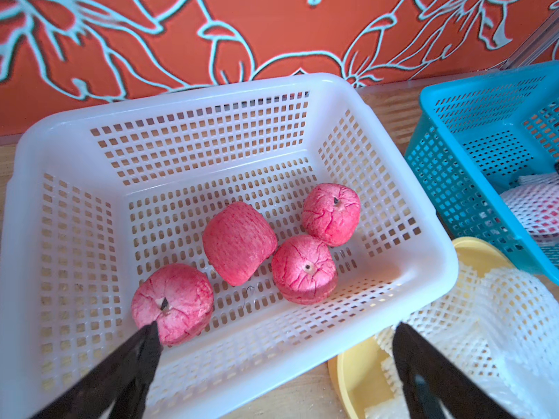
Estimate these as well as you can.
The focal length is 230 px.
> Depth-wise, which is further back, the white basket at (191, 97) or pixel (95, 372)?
The white basket at (191, 97), by depth.
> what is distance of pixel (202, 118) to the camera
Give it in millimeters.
Somewhere near 271 millimeters.
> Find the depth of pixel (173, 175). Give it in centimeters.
It's 31.1 centimeters away.
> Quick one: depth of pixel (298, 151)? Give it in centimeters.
About 36.4 centimeters.
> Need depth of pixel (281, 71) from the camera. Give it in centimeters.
39.0 centimeters, roughly.
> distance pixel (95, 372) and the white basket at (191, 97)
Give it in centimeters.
Roughly 24.5 centimeters in a straight line.
